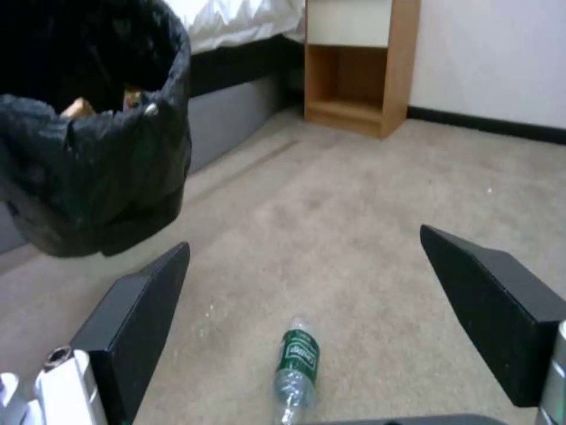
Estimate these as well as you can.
What distance is the spot at (40, 212) from the camera at?
Around 31.0 centimetres.

What distance is the spot at (458, 142) from the camera at?
Around 117.5 centimetres.

What distance is the spot at (337, 135) from the camera at?
Around 128.2 centimetres.

What distance is the spot at (467, 395) from the camera at?
Around 42.2 centimetres.

